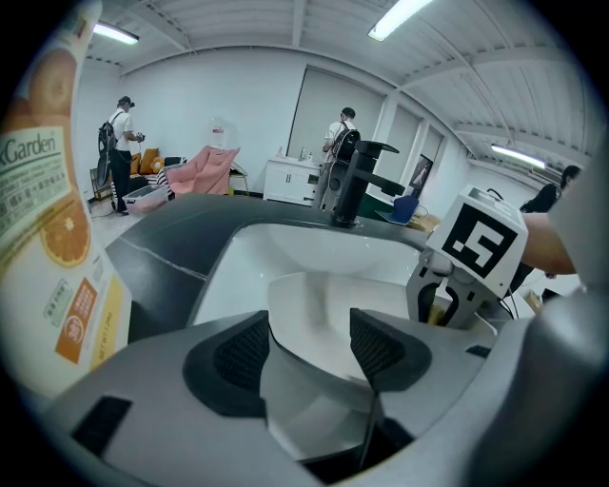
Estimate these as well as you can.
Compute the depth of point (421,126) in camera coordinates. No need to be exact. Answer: 2.2 m or so.
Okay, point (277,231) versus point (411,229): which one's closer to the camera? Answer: Should be point (277,231).
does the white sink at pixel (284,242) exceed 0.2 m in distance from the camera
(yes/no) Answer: Yes.
